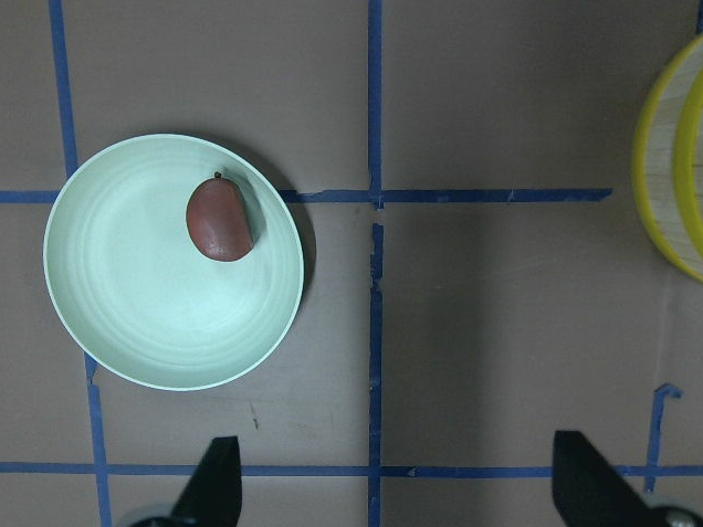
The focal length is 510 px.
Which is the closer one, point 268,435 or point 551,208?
point 551,208

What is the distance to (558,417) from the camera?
0.438 meters

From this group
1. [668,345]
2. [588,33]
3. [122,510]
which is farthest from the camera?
[122,510]

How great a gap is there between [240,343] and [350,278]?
0.105m

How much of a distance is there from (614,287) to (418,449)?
21.3 centimetres

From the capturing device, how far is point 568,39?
15.09 inches

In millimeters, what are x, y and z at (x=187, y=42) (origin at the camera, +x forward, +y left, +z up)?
(389, 124, 168)

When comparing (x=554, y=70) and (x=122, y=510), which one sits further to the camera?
(x=122, y=510)

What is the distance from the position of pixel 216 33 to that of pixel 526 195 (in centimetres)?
26.9

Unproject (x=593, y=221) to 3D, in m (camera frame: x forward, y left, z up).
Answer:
(0.407, -0.192, 0.033)

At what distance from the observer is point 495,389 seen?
1.426ft

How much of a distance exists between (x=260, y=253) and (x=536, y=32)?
27.0 cm

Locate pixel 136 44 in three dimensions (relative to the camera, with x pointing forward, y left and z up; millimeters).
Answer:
(390, 163, 166)

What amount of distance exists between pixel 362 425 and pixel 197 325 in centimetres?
16.4

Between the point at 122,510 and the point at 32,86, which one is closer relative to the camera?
the point at 32,86

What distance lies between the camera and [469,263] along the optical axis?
1.364 ft

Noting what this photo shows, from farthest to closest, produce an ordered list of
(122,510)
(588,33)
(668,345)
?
(122,510) > (668,345) > (588,33)

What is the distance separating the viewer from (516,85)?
1.280 ft

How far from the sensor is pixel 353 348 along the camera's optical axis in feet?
1.414

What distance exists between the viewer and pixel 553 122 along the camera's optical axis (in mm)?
394

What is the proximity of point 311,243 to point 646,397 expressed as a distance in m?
0.311

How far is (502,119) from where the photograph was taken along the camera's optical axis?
395mm

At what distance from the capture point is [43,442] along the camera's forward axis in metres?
0.451
